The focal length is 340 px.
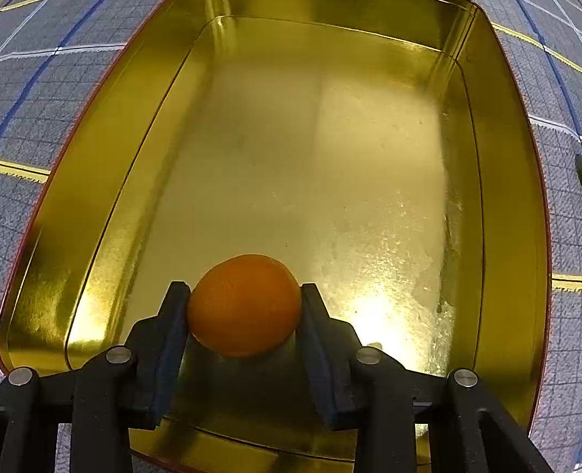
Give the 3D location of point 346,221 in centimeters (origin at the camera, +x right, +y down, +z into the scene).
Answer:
(2.4, -0.6, 14.6)

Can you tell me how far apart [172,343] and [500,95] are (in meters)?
0.180

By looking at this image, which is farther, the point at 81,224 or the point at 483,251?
the point at 483,251

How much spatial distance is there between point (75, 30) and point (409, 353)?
321 millimetres

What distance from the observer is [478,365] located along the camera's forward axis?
0.409 feet

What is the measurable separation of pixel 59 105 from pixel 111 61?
47 mm

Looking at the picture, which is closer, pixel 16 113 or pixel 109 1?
pixel 16 113

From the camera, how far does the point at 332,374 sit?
0.077 m

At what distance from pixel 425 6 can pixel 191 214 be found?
183 mm

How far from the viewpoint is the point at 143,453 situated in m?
0.070

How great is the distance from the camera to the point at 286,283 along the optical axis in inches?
4.21

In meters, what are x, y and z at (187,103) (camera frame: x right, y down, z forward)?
(-0.054, -0.071, 0.163)

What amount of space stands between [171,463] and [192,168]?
0.411ft

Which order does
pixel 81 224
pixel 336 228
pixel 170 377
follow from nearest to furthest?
pixel 170 377 < pixel 81 224 < pixel 336 228

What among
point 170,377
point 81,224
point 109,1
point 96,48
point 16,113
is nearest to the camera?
point 170,377

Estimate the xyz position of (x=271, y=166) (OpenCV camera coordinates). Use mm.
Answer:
(-9, -33, 153)

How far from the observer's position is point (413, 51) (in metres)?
0.185

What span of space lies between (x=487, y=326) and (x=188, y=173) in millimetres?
155

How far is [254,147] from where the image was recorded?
157 millimetres

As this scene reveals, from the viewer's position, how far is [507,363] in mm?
106

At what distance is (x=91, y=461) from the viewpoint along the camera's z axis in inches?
1.65

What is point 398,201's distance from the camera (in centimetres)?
15.0

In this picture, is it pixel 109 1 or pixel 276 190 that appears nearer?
pixel 276 190
